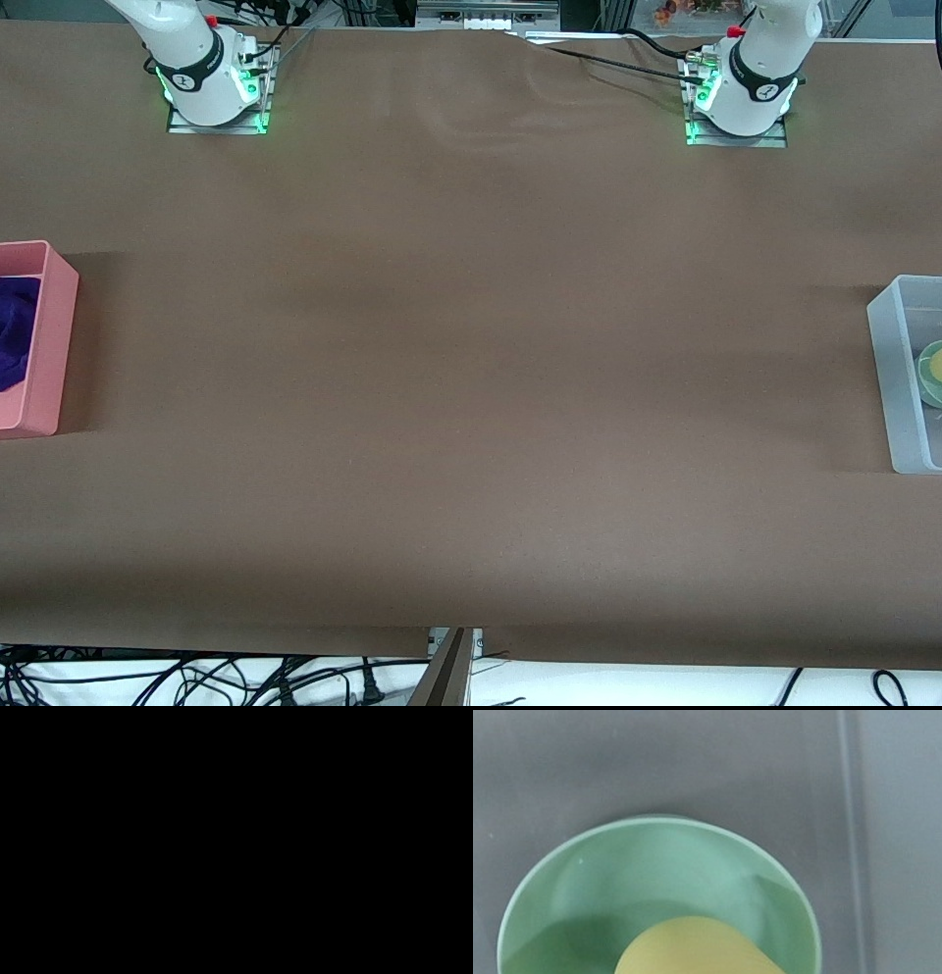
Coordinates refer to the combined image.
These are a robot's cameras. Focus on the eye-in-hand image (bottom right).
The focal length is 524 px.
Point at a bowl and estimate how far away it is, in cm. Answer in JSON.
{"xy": [634, 889], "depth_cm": 22.7}
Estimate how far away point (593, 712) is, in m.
0.203
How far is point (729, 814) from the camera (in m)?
0.217
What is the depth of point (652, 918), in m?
0.231
